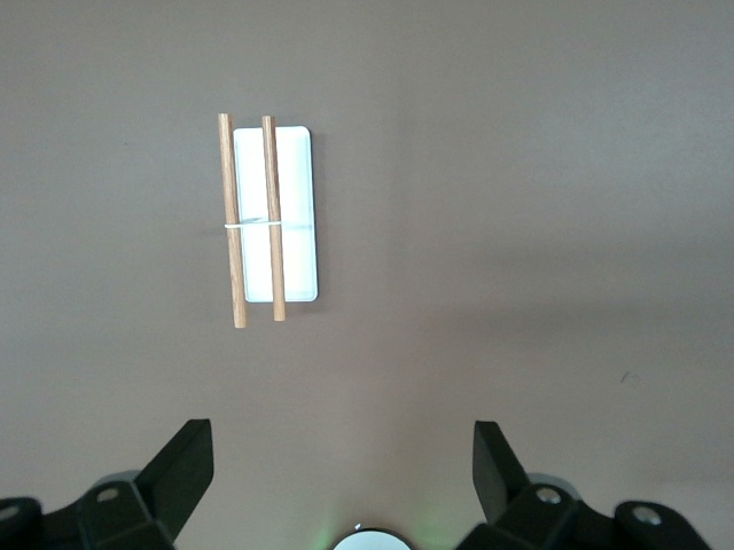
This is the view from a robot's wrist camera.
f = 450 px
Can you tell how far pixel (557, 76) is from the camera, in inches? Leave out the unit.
22.8
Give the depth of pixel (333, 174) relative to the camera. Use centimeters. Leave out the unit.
61.4
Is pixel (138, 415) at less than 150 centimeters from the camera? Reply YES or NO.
YES.
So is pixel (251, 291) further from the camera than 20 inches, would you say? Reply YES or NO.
YES.
